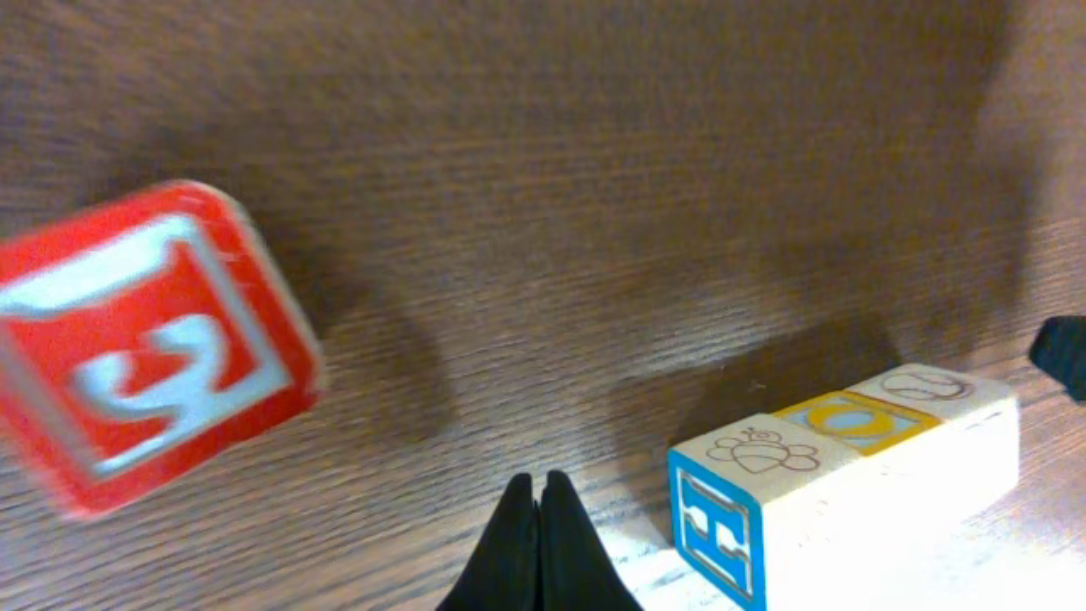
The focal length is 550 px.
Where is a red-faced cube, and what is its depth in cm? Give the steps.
Pixel: (160, 355)
Edge pixels: (74, 219), (201, 460)
Size in pixels = sqrt((201 - 74)^2 + (460 - 219)^2) = 272 px
Real size ≈ 3.0 cm
Distance from the camera = focal length * real size / size in pixels = 550 * 3.0 / 272 = 6.1 cm
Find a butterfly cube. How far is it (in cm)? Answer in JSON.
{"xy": [827, 482], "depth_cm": 11.4}
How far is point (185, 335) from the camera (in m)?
0.063
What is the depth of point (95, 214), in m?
0.058
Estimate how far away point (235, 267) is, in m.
0.064
